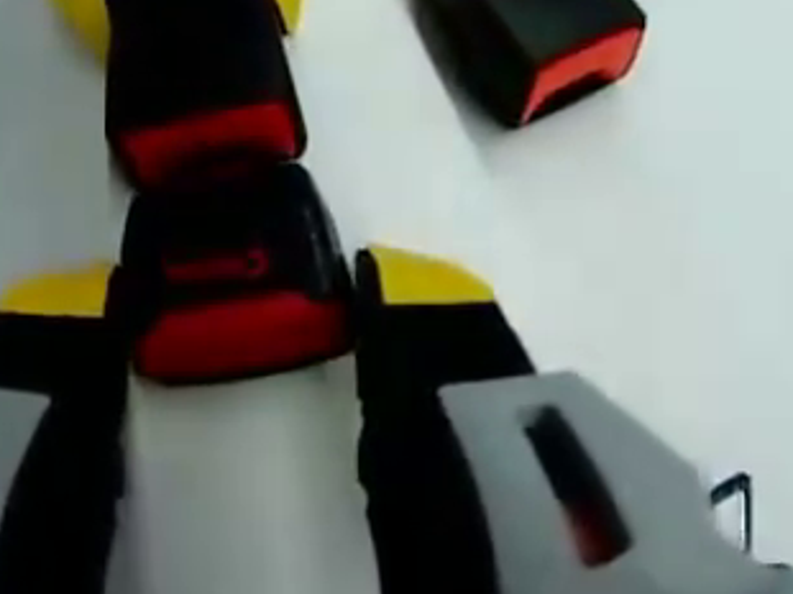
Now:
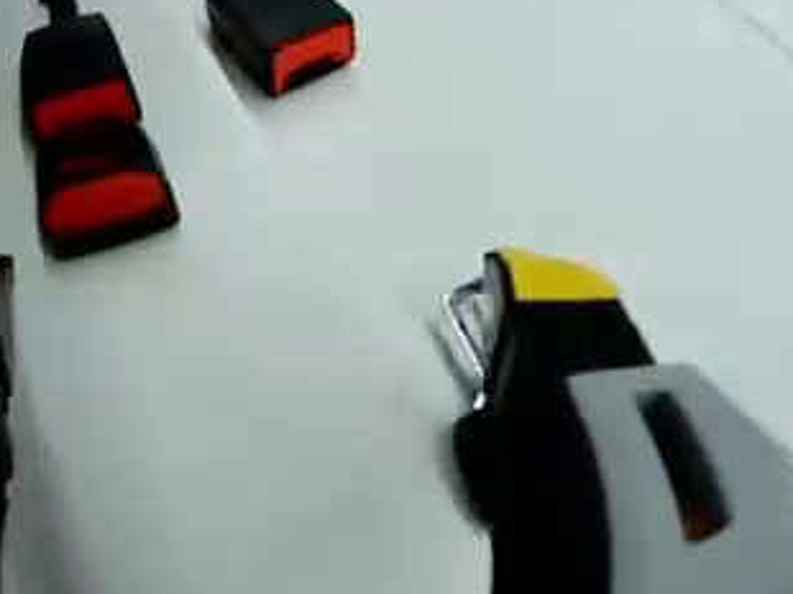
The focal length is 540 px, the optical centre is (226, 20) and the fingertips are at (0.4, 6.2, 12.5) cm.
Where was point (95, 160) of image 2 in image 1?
[223, 260]
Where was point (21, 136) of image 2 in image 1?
[108, 158]
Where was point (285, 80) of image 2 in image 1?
[538, 105]
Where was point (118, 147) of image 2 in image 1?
[263, 228]
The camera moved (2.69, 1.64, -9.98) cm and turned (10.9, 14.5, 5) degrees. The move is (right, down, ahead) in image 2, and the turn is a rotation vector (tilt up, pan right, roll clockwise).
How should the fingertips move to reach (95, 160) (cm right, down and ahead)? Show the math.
In image 1: (223, 260)
Lens distortion: large, but it has little effect on this depth
Corrected for the turn = (223, 260) rotated by (-10.9, -14.5, -5) degrees = (104, 413)
Disparity in y = 413 - 160 = 253 px
Pixels from centre = 413 - 20 = 393 px
Depth = (focal length * move down - pixels from centre * move ahead) / disparity = (540 * 1.64 - 393 * (-9.98)) / 253 = (885.6 - (-3922.14)) / 253 = 4807.74 / 253 = 19.0 cm
Right of the camera ≈ -4.8 cm
Down from the camera ≈ 5.1 cm
Offset = (right, down, depth) - fingertips = (-4.8, 5.1, 19.0) - (0.4, 6.2, 12.5) = (-5.2, -1.1, 6.5) cm
Between the fingers? no
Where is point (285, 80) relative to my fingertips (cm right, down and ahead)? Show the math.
In image 1: (538, 105)
Lens distortion: too large to triangulate
Estimated depth ≈ 23.8 cm
Right of the camera = (x - centre x) * depth / focal length = (285 - 226) * 23.8 / 540 = 2.6 cm
Down from the camera = (y - centre y) * depth / focal length = (80 - 20) * 23.8 / 540 = 2.6 cm
Offset = (right, down, depth) - fingertips = (2.6, 2.6, 23.8) - (0.4, 6.2, 12.5) = (2.2, -3.6, 11.3) cm
Between the fingers? no
